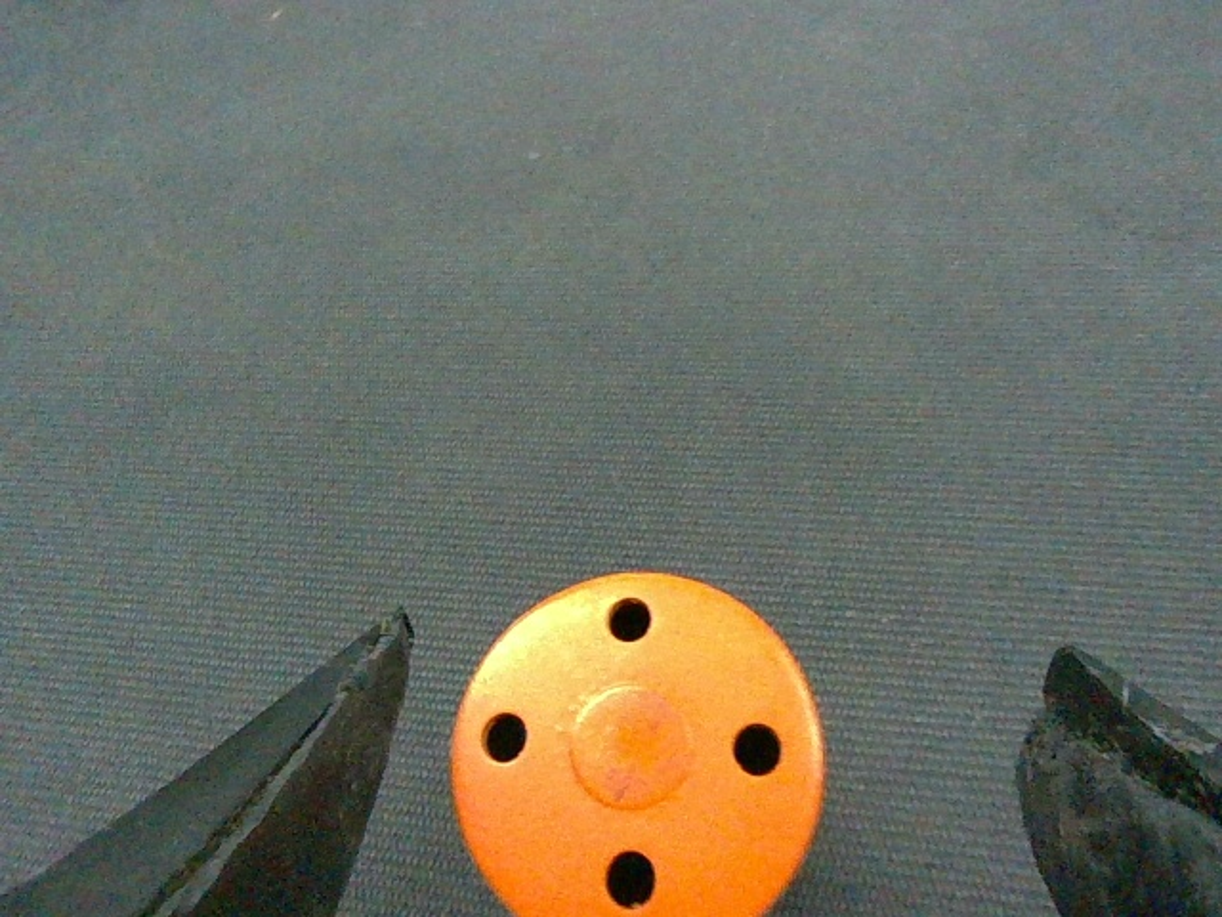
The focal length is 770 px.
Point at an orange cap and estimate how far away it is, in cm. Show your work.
Position in the image: (638, 749)
Opposite edges: (453, 745), (821, 745)
Apparent size = 821 - 453 = 368 px
True size ≈ 4.6 cm
Distance from the camera = focal length · true size / apparent size = 770 · 4.6 / 368 = 9.6 cm
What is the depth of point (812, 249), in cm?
24.5
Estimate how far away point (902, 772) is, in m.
0.162
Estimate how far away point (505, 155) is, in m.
0.290
